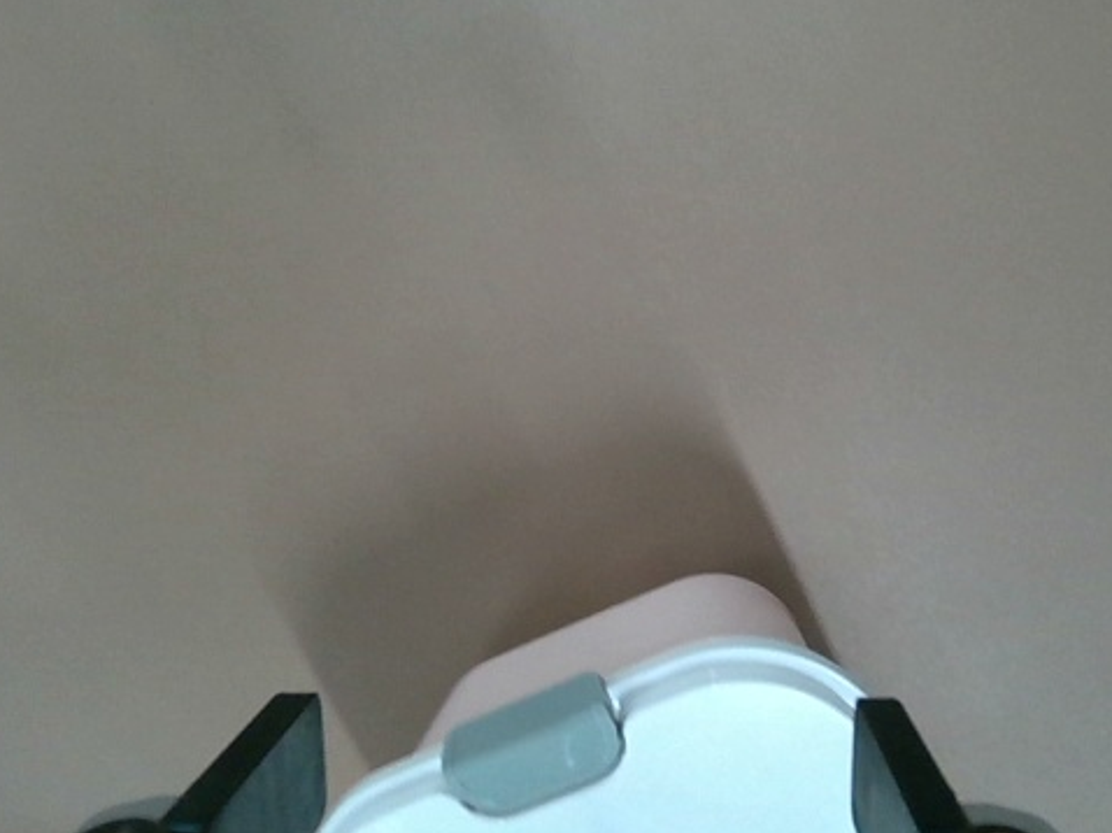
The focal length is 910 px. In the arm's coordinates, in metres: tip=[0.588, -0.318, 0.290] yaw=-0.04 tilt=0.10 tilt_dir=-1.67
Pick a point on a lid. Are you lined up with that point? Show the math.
Lid: at (696, 831)
Going straight down, the gripper lands at: (627, 423)
Offset right in the picture: about 0.027 m
Offset up in the picture: about -0.122 m
Picture right, in the arm's axes = (cos(yaw), sin(yaw)) = (cos(-0.04), sin(-0.04)) = (0.999, -0.040)
Picture up, in the arm's axes = (-sin(yaw), cos(yaw)) = (0.040, 0.999)
Move = offset right * picture right + offset up * picture up = 0.027 * (0.999, -0.040) + (-0.122) * (0.040, 0.999) = (0.022, -0.123) m
Target = tip + move = (0.588, -0.318) + (0.022, -0.123) = (0.610, -0.441) m
Distance to move = sqrt(0.022^2 + (-0.123)^2) = 0.125 m
Lined up (within 0.02 m)? 0.125 >= 0.02, so no
